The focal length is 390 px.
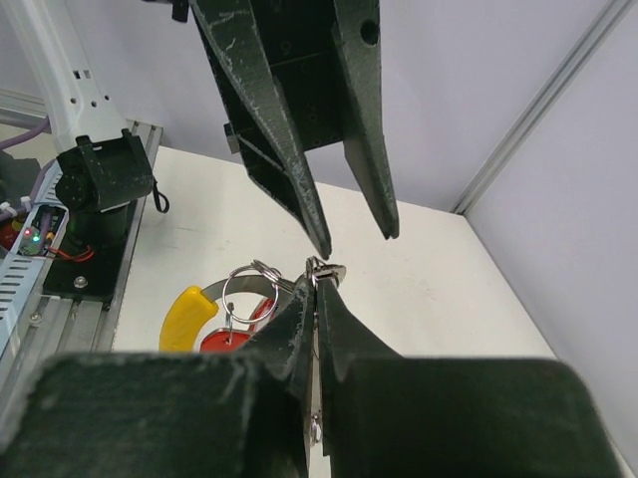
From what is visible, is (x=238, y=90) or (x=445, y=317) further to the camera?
(x=445, y=317)

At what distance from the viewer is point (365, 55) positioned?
0.499ft

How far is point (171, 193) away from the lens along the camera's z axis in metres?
0.609

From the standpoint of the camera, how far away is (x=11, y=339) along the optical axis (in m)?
0.372

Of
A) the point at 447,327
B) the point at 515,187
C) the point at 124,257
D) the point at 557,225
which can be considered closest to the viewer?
the point at 124,257

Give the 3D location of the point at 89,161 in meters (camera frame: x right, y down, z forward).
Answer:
(-0.230, -0.080, 0.383)

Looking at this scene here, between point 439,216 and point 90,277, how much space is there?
712 millimetres

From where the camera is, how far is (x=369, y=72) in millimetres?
153

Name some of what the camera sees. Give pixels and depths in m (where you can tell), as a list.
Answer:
- red tag (236, 337)
- yellow tag (185, 316): 0.170 m

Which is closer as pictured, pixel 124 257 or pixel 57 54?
pixel 57 54

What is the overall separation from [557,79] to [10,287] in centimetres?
96.7

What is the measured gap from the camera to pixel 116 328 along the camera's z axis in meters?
0.419

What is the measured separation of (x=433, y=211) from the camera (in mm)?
906

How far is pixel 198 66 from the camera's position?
2.188ft

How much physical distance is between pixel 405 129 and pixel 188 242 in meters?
0.514

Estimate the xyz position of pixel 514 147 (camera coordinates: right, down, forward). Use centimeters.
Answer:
(43.7, -21.1, 86.5)

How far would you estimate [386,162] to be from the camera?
0.509 ft

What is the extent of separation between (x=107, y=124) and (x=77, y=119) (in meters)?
0.028
